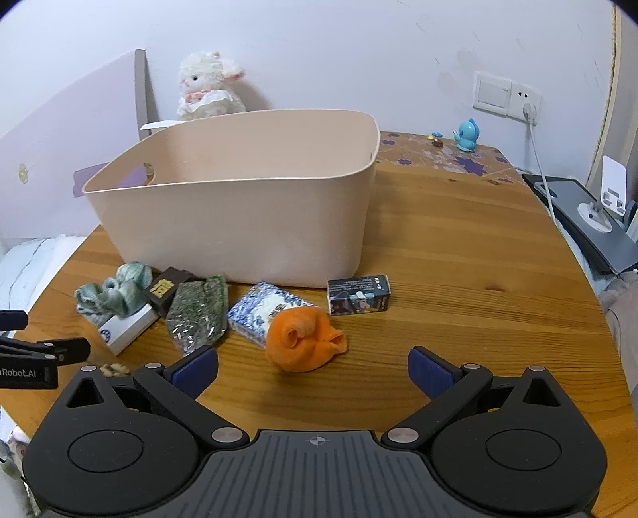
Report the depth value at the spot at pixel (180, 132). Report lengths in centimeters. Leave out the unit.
35.3
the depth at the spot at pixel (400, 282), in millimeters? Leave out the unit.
276
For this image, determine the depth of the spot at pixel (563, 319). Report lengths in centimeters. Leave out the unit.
22.7
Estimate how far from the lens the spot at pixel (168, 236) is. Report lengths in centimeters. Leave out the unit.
23.7
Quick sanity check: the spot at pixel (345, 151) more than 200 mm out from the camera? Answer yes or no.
Yes
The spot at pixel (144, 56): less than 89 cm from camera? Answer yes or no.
Yes
